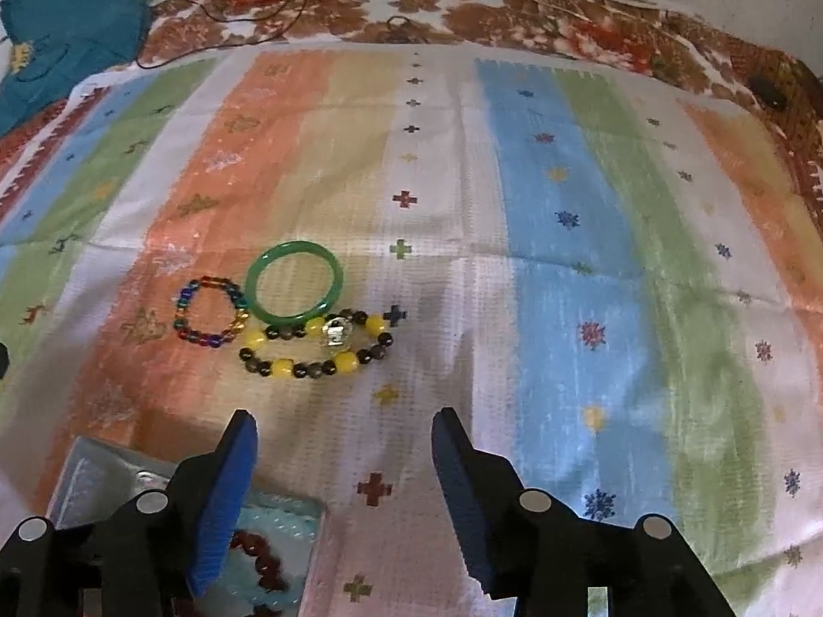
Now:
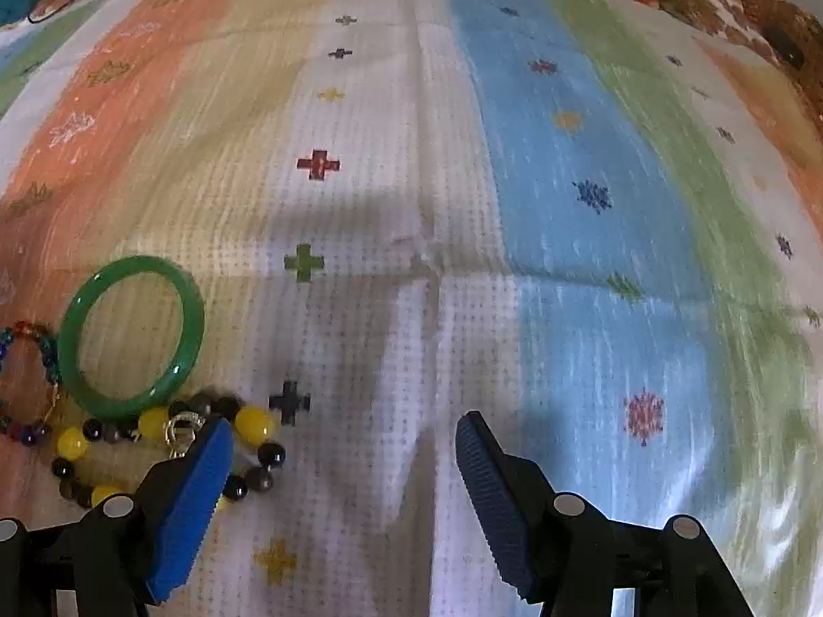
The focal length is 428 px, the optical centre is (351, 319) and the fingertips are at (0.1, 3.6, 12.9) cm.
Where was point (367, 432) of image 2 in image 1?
[436, 328]
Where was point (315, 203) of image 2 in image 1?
[404, 219]
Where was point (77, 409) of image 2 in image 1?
[258, 322]
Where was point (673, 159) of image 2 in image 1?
[631, 195]
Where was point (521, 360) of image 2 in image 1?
[516, 298]
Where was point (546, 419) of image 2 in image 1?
[529, 329]
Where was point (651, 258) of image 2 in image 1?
[603, 253]
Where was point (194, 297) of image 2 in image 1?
[338, 265]
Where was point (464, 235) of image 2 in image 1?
[486, 238]
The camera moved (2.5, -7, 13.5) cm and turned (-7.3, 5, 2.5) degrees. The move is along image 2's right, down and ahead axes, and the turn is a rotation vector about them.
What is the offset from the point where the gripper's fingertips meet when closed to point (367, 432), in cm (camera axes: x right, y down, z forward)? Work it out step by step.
Same point in image 1: (436, 328)
Lens distortion: small
Corrected for the turn = (436, 328) rotated by (7.3, -5, -2.5) degrees = (397, 271)
Parallax in y = 271 − 432 = -161 px
Pixels from centre = 271 − 319 = -48 px
Depth = (focal length × move down − pixels from centre × move ahead) ÷ parallax = (428 × (-7) − (-48) × 13.5) ÷ (-161) = (-2996 − (-648)) ÷ (-161) = -2348 ÷ (-161) = 14.6 cm
Right of the camera ≈ 0.6 cm
Down from the camera ≈ 4.0 cm
From the fingertips = (right, down, depth) − fingertips = (0.6, 4.0, 14.6) − (0.1, 3.6, 12.9) = (0.5, 0.4, 1.7) cm
Is that point where the fingertips would close? no
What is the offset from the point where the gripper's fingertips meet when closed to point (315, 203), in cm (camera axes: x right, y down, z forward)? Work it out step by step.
Same point in image 1: (404, 219)
Lens distortion: small
Corrected for the turn = (404, 219) rotated by (7.3, -5, -2.5) degrees = (362, 159)
Parallax in x = 362 − 315 = 47 px
Pixels from centre = 362 − 351 = 11 px
Depth = (focal length × move right − pixels from centre × move ahead) ÷ parallax = (428 × 2.5 − 11 × 13.5) ÷ 47 = (1070 − 148.5) ÷ 47 = 921.5 ÷ 47 = 19.6 cm
Right of the camera ≈ -1.7 cm
Down from the camera ≈ -5.5 cm
From the fingertips = (right, down, depth) − fingertips = (-1.7, -5.5, 19.6) − (0.1, 3.6, 12.9) = (-1.8, -9.1, 6.7) cm
Is that point where the fingertips would close? no
